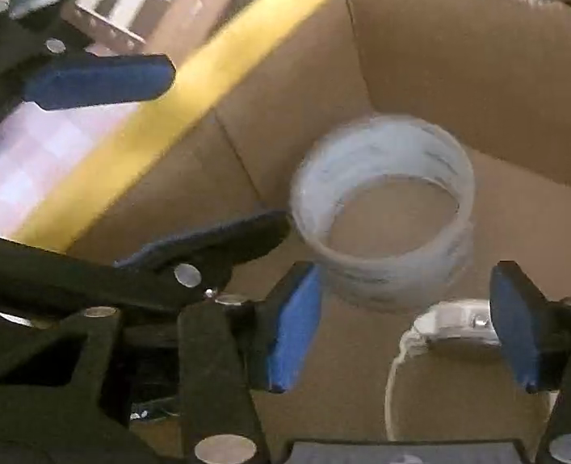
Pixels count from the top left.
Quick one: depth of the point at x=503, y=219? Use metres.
0.286 m
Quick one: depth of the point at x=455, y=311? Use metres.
0.229 m
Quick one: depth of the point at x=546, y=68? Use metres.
0.229 m
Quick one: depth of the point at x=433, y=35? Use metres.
0.261 m
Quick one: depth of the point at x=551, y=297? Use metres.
0.257 m
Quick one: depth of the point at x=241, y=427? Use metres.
0.067 m
